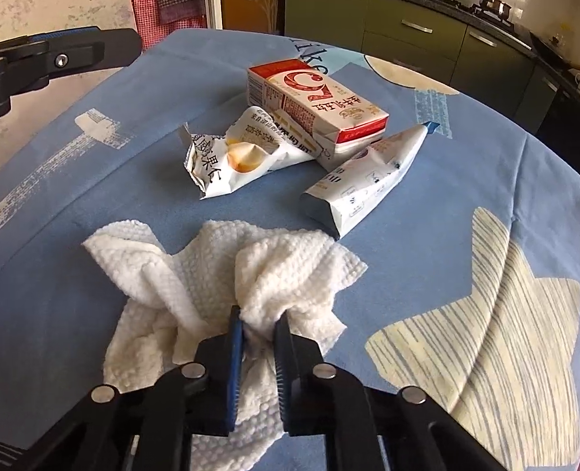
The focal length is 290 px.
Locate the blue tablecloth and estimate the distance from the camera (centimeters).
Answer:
(472, 162), 22.2 centimeters

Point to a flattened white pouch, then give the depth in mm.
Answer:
(363, 181), 160 mm

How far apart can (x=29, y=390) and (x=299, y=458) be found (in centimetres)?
14.4

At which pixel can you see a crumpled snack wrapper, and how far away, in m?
(236, 157), 0.164 m

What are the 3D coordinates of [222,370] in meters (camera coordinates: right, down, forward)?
(-0.019, 0.040, 0.078)

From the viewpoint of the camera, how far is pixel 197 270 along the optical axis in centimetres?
13.9

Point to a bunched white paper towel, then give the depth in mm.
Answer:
(212, 266), 139 mm

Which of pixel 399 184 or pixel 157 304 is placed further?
pixel 399 184

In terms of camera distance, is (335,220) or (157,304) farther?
(335,220)

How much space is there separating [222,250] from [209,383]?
0.08 metres

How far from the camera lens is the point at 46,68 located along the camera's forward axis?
6.6 cm

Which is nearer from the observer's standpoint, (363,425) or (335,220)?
(363,425)

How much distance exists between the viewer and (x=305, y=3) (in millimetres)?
1069

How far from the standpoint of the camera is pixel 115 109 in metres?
0.24

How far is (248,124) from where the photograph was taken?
7.21 inches

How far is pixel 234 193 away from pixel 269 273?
0.235ft

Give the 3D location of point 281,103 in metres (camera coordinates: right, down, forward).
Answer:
(-0.004, -0.096, 0.197)

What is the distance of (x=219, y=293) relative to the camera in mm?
133

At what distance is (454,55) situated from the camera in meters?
1.01

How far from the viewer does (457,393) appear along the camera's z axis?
0.375ft

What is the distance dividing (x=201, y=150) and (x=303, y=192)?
66mm
